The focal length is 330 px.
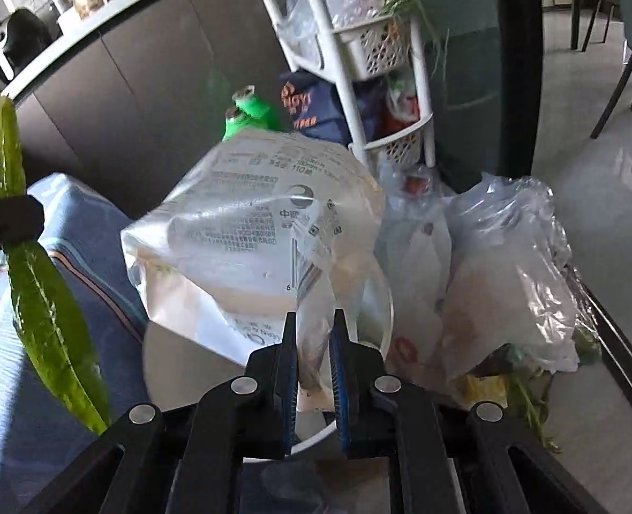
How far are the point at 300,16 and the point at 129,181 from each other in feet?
2.720

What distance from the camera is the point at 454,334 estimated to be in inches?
18.92

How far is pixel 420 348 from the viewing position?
524 millimetres

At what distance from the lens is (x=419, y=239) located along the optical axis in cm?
60.4

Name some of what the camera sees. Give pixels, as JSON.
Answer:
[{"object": "crinkly clear plastic bag", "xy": [259, 249]}]

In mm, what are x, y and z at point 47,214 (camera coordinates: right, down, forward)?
(-265, -39, 243)

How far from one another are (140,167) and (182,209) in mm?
1120

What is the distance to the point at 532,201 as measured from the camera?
0.526m

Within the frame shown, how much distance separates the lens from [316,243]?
106 mm

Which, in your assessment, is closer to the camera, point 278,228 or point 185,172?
point 278,228

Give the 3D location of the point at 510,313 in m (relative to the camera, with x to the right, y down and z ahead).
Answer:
(0.268, 0.080, 0.394)

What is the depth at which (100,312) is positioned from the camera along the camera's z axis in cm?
21.5

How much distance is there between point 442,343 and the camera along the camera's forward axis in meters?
0.501

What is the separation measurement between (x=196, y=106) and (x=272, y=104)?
0.886 feet

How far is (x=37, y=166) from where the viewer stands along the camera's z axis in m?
0.849

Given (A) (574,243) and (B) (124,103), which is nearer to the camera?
(A) (574,243)

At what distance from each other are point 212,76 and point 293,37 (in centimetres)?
34.9

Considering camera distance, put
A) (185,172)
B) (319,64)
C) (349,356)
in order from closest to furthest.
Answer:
(349,356) < (319,64) < (185,172)
